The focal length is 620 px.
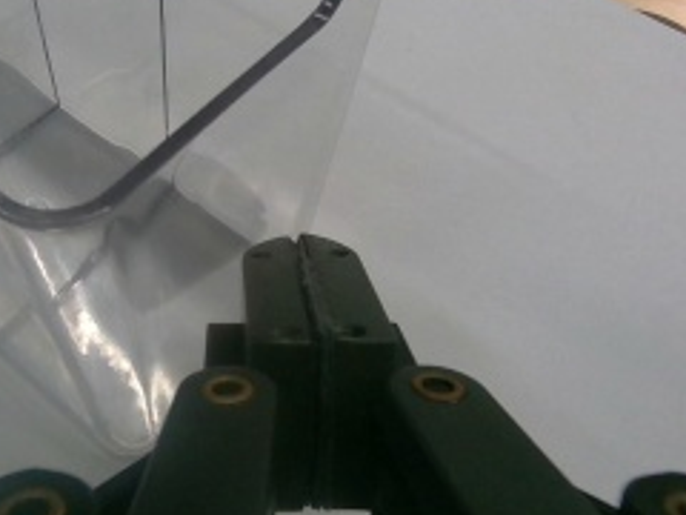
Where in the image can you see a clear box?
[64,127]

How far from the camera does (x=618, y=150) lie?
0.20m

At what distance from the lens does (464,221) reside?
171 millimetres

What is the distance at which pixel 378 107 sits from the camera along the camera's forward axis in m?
0.19

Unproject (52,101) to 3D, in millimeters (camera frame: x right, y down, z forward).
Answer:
(-86, -46, 172)

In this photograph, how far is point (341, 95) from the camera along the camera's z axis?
0.611ft

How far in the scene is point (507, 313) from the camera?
0.520 ft

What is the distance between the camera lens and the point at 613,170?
19.2 cm

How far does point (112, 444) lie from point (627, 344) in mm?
122

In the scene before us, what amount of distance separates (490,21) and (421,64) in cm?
3.6

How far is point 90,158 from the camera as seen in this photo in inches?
6.50

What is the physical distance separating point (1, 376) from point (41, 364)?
1.2 cm

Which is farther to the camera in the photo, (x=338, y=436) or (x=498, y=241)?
(x=498, y=241)

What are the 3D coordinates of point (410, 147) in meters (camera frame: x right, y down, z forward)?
(0.018, -0.031, 0.181)

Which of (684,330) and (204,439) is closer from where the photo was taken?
(204,439)

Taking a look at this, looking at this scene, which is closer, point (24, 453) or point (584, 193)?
point (24, 453)

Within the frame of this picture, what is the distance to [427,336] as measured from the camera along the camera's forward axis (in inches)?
5.92

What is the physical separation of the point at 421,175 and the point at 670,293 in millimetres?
68
